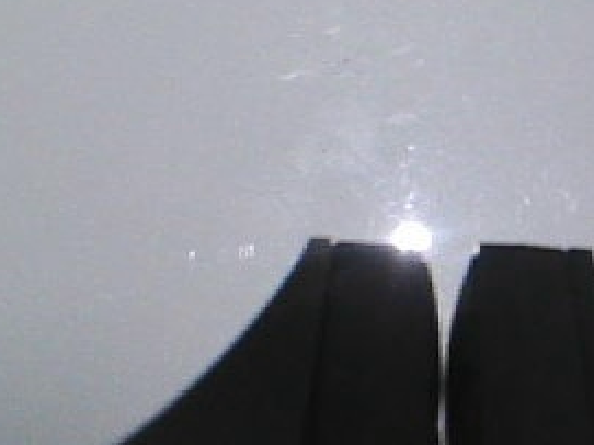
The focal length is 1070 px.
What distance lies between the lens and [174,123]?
44.0cm

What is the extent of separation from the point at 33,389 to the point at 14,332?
0.078 feet

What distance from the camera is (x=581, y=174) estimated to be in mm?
405

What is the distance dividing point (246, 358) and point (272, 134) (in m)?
0.34

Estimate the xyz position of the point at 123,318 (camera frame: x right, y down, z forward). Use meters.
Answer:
(-0.059, 0.032, 0.395)

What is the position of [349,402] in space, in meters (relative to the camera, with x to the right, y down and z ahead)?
(0.004, 0.015, 0.092)

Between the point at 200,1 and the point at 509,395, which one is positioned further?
the point at 200,1

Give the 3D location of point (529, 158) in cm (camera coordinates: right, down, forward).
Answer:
(9.0, -2.4, 41.2)

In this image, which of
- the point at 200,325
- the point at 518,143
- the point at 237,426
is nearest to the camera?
the point at 237,426

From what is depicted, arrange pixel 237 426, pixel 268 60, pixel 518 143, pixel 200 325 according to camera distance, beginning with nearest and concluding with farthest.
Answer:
1. pixel 237 426
2. pixel 200 325
3. pixel 518 143
4. pixel 268 60

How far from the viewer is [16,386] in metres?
0.39

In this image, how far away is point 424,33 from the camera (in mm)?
452

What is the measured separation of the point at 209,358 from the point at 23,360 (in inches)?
2.47

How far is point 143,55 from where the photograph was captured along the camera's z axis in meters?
0.46

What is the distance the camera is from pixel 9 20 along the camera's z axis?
48.0 centimetres

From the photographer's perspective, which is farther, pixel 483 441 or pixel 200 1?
pixel 200 1

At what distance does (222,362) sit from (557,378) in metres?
0.03

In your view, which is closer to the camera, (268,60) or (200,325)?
(200,325)

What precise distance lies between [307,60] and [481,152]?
86 millimetres

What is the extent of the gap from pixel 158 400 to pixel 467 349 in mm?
287

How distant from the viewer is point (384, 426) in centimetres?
8.9

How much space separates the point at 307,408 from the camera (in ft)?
0.29

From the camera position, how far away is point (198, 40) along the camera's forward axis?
1.521ft
